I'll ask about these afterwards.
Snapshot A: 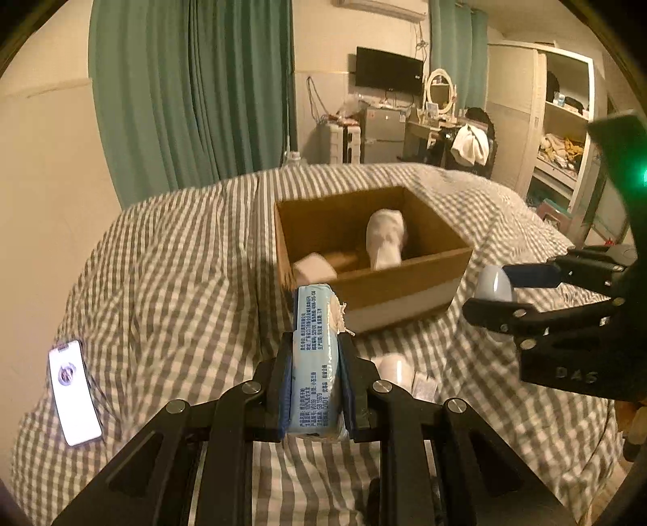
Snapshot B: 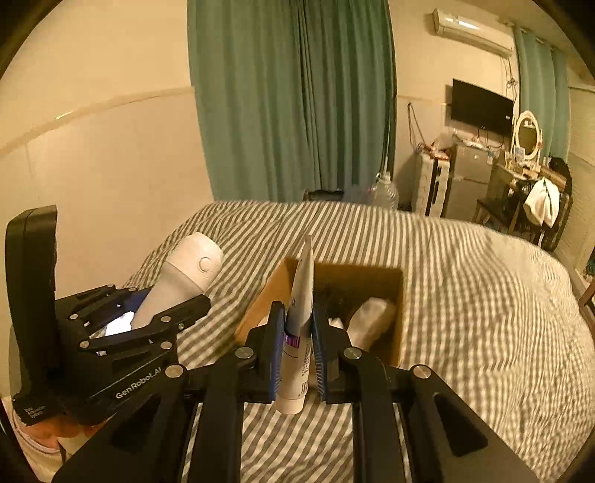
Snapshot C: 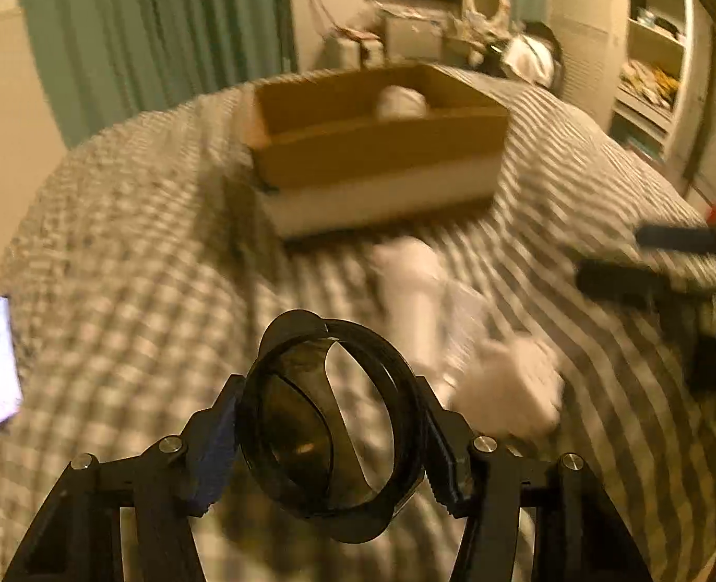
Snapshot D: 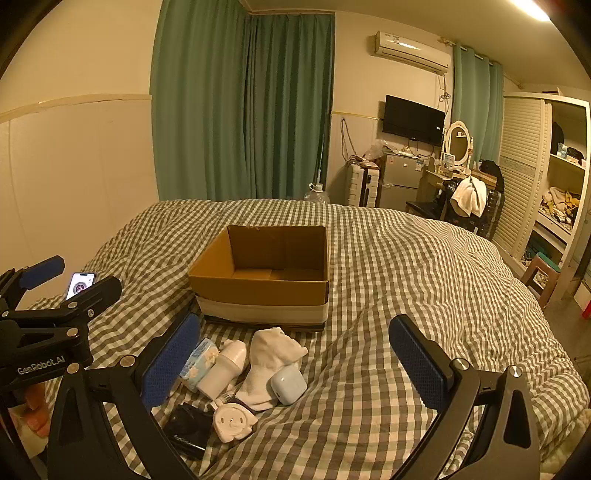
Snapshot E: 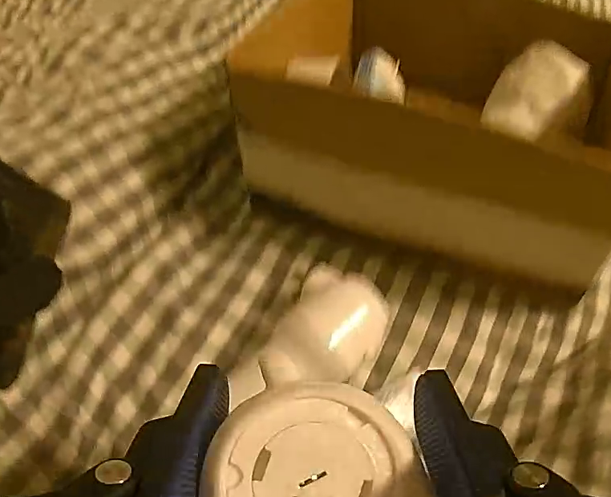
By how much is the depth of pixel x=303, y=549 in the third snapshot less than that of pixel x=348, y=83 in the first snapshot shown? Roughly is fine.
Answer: 1702 millimeters
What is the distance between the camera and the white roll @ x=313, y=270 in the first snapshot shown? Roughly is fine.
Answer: ~282 millimeters
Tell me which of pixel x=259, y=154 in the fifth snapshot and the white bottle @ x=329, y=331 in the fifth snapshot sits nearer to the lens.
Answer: the white bottle @ x=329, y=331 in the fifth snapshot
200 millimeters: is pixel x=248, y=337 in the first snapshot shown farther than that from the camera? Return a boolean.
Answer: true
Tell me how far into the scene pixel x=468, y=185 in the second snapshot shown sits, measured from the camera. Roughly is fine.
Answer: ~1517 millimeters
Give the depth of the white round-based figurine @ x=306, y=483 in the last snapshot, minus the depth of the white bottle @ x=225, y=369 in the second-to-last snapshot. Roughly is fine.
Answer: -172 millimeters
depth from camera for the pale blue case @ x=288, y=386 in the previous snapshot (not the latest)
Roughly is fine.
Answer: ~236 millimeters
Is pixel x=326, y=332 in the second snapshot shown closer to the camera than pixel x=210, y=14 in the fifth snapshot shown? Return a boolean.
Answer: true
